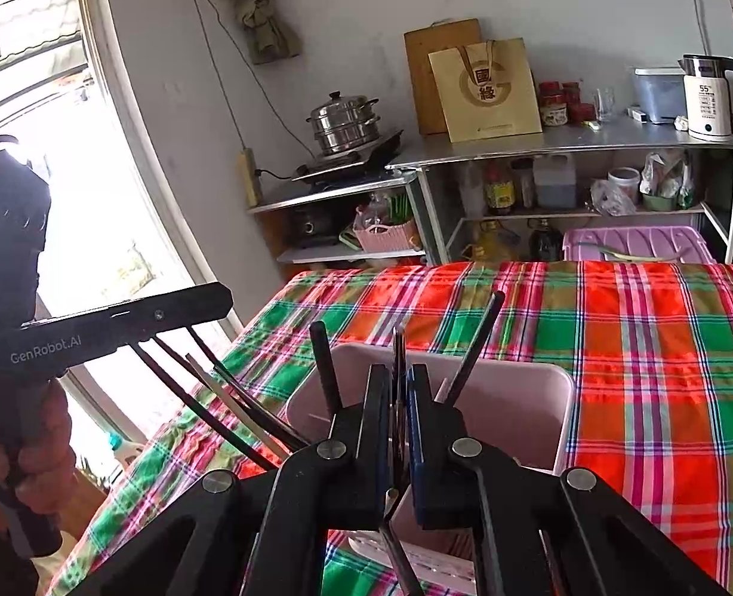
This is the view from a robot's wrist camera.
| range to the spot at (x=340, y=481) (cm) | 7 |
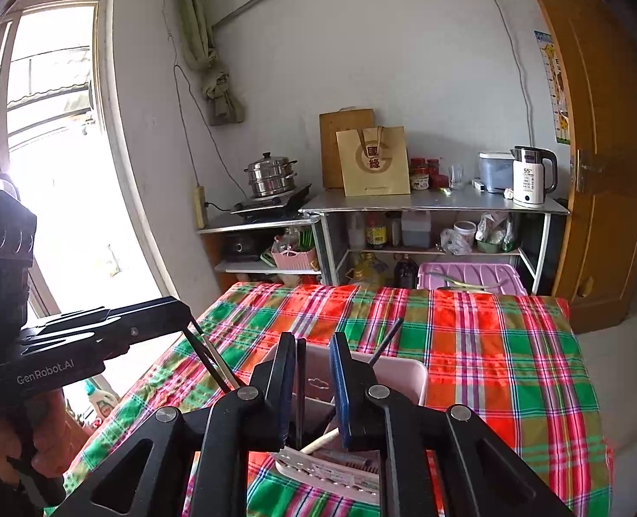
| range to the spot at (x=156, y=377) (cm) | 40 |
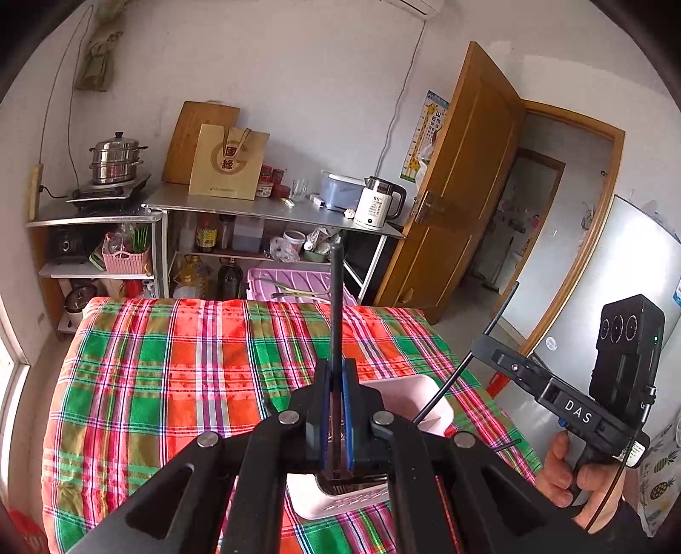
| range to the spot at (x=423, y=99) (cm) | 129 |
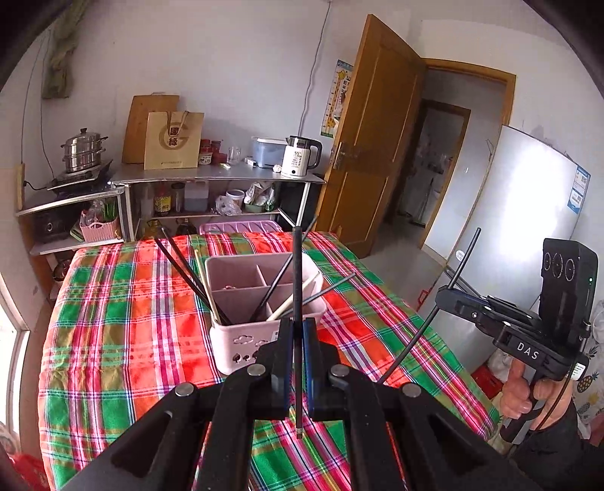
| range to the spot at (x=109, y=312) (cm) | 31 |
